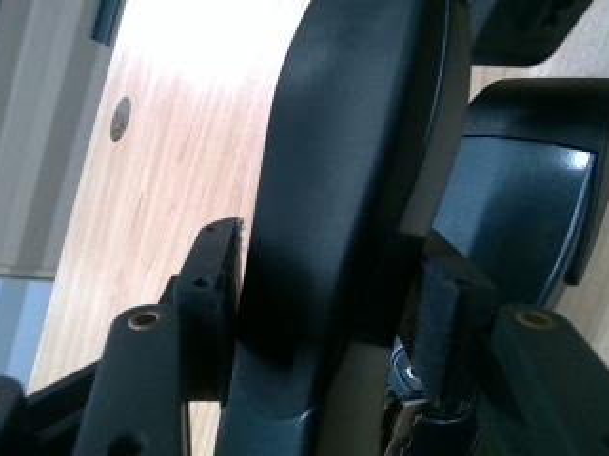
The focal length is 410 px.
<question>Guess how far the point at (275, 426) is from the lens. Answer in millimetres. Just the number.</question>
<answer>70</answer>
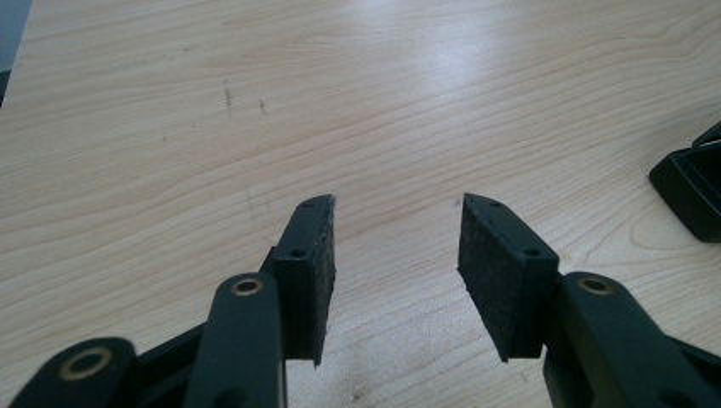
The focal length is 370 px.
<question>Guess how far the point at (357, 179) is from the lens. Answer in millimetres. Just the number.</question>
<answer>203</answer>
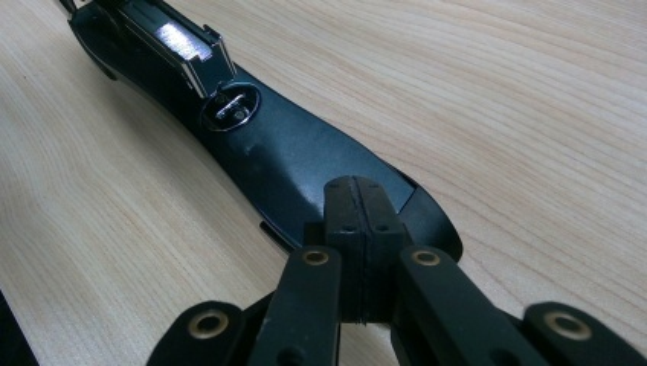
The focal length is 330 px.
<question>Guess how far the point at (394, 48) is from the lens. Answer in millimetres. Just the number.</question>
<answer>174</answer>
